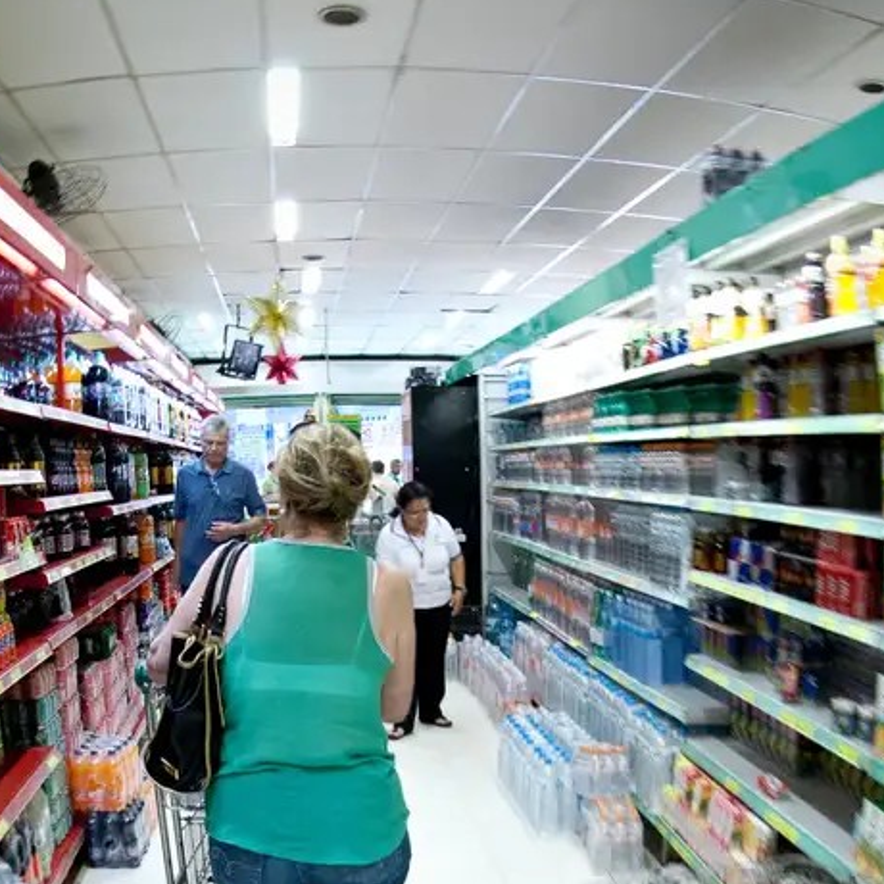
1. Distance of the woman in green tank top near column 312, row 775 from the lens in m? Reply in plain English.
The camera sees the woman in green tank top near column 312, row 775 at a depth of 1.98 m.
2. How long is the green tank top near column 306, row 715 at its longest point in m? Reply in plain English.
The true length of the green tank top near column 306, row 715, not its pixel size, is 0.63 m.
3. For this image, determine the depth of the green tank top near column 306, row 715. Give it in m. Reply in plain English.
The distance between the lens and the green tank top near column 306, row 715 is 1.97 m.
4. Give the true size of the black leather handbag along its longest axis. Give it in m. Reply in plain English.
In real life, the black leather handbag is about 0.52 m long.
